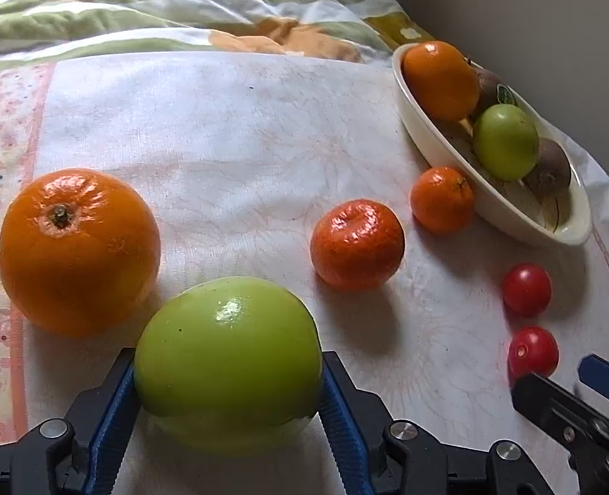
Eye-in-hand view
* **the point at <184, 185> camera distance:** 16.5 centimetres
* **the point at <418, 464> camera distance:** 6.6 centimetres
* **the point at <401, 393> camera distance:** 14.7 centimetres
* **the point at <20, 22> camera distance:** 42.3 centimetres
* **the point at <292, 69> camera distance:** 24.4 centimetres
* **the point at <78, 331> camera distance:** 10.2 centimetres
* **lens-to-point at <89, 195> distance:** 10.0 centimetres
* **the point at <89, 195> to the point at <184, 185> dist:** 6.7 centimetres
